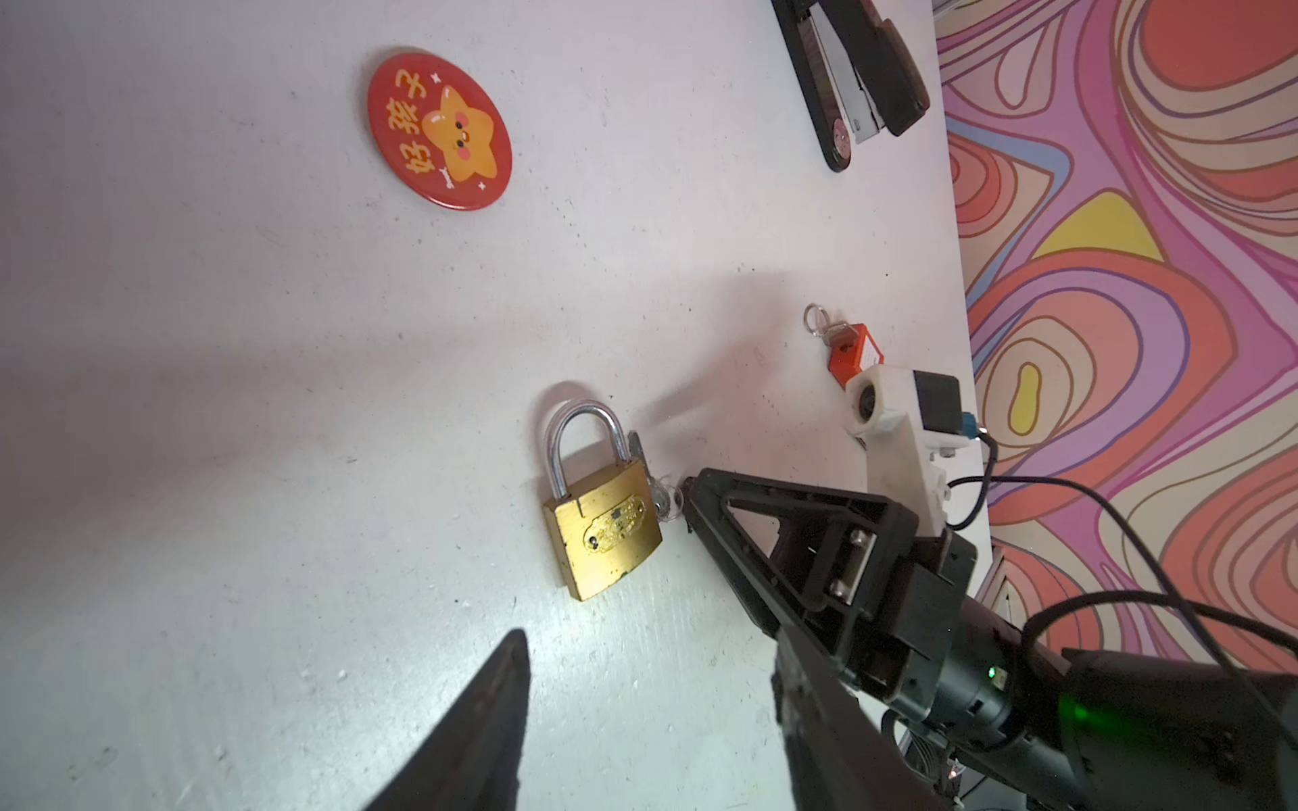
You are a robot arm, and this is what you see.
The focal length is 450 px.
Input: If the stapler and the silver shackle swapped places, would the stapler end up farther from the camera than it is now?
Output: No.
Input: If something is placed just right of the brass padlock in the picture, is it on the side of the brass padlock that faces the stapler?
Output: Yes.
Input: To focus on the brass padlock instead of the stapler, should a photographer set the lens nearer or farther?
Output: Nearer.
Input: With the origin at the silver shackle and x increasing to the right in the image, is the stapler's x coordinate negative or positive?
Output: Positive.
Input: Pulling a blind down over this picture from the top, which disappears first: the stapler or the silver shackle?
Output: The stapler.
